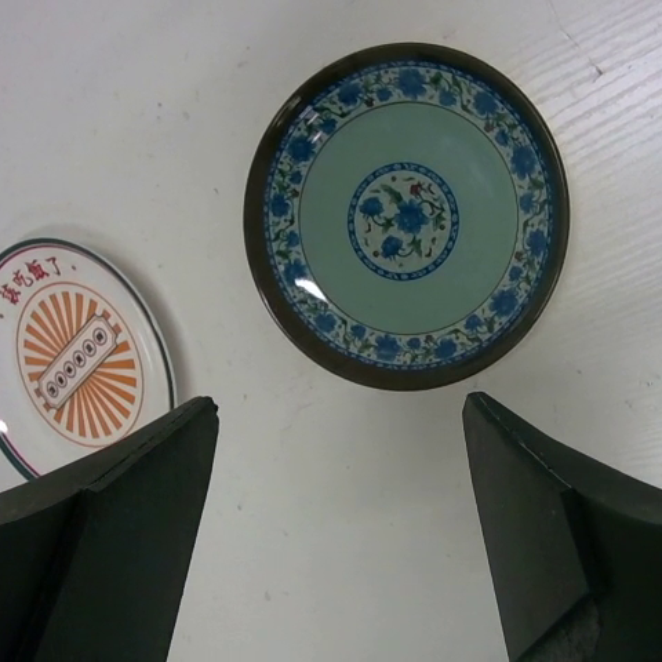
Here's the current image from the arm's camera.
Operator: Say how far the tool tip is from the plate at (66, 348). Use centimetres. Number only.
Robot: 27.8
